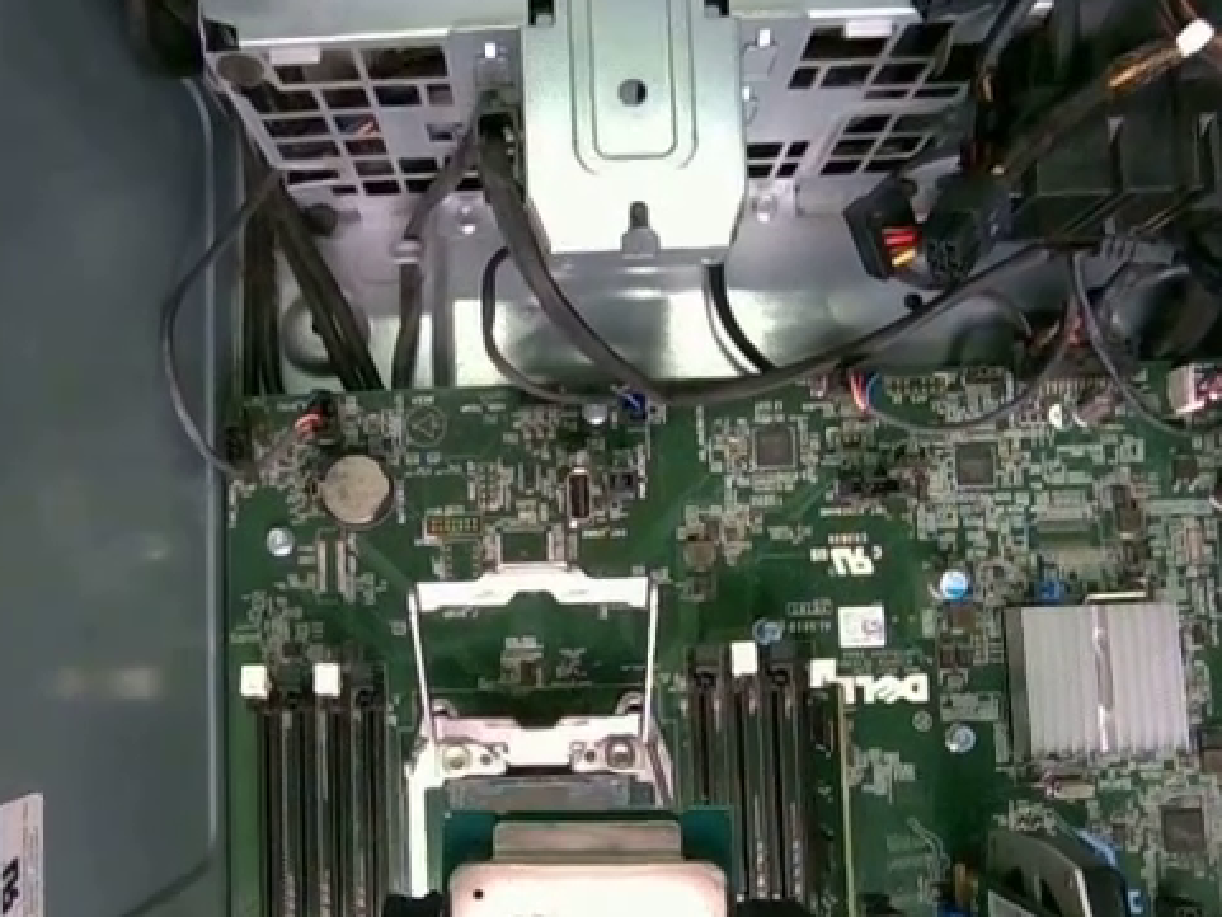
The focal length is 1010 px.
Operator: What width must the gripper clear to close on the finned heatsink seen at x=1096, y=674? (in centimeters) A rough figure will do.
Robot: approximately 5 cm
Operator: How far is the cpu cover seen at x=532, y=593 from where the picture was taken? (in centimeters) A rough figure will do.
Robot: approximately 30 cm
